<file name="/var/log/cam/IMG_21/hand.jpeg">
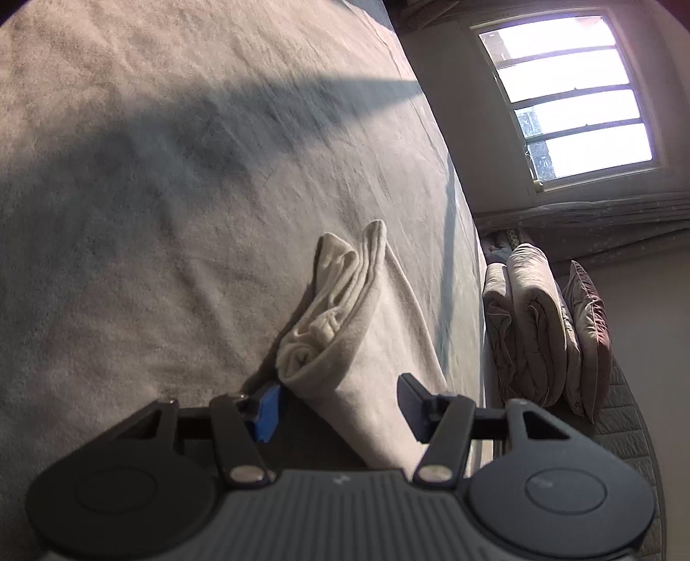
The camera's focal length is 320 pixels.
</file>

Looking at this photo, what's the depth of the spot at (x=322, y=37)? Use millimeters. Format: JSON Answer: {"answer_mm": 299}
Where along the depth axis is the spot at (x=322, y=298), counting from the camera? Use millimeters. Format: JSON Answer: {"answer_mm": 177}
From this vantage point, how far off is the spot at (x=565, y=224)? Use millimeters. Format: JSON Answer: {"answer_mm": 1855}
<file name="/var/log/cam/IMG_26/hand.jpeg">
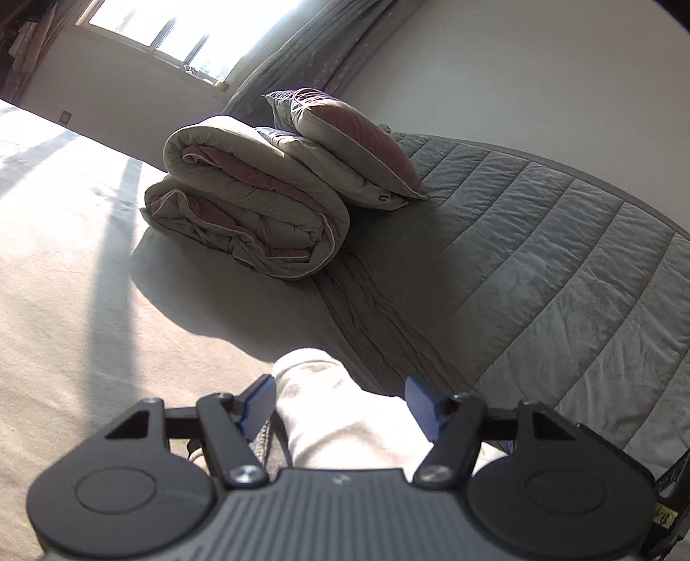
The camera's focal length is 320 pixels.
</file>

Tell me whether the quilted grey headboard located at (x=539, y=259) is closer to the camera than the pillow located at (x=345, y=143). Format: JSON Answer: {"answer": true}
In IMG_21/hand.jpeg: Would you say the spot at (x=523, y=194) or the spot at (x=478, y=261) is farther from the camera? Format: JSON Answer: {"answer": "spot at (x=523, y=194)"}
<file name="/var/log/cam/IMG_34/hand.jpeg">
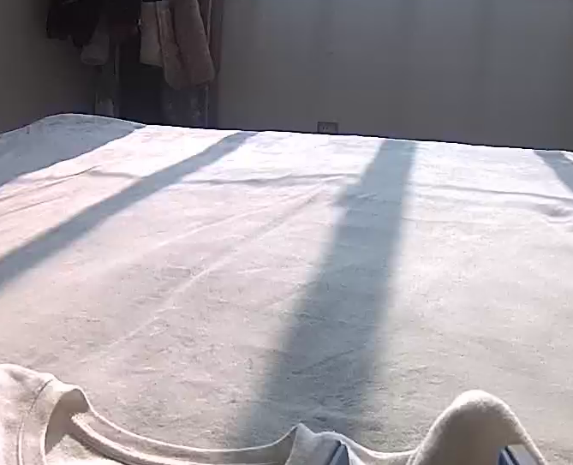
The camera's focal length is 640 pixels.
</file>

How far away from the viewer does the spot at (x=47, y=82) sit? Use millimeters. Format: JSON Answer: {"answer_mm": 2403}
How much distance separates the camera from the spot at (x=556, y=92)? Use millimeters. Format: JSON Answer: {"answer_mm": 2098}
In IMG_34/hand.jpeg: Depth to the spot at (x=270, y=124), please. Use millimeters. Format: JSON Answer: {"answer_mm": 2545}
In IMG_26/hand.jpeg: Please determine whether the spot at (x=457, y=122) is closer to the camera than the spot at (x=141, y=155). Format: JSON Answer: {"answer": true}
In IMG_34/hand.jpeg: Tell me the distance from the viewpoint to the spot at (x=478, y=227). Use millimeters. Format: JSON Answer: {"answer_mm": 673}
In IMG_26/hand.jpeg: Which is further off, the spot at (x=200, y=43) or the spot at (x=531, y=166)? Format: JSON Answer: {"answer": "spot at (x=200, y=43)"}
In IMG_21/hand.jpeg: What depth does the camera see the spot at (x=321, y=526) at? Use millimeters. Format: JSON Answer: {"answer_mm": 46}
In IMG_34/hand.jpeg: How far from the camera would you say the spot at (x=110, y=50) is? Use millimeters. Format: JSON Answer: {"answer_mm": 2408}
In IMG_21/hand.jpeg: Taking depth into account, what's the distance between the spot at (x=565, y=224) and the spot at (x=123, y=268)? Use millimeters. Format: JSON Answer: {"answer_mm": 2507}
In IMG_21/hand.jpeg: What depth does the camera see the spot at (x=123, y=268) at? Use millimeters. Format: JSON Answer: {"answer_mm": 93}
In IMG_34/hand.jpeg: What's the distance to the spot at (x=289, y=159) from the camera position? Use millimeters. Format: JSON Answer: {"answer_mm": 1115}
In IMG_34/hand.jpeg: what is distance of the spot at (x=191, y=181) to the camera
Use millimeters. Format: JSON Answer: {"answer_mm": 928}
